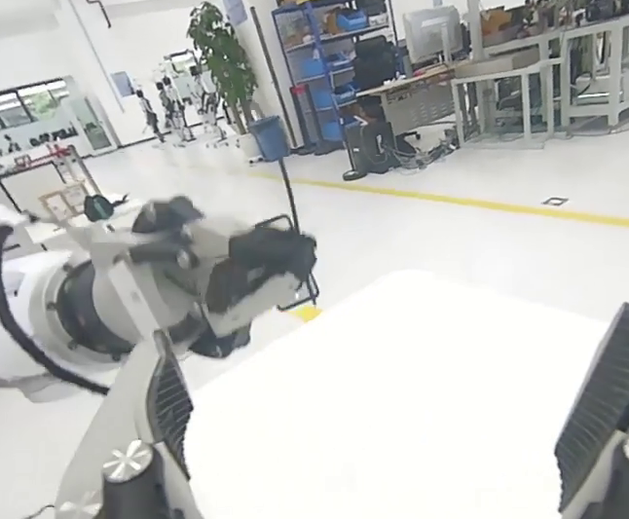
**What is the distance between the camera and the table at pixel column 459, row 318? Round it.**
Approximately 0.6 meters

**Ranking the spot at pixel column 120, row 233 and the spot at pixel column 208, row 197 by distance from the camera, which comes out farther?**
The spot at pixel column 208, row 197

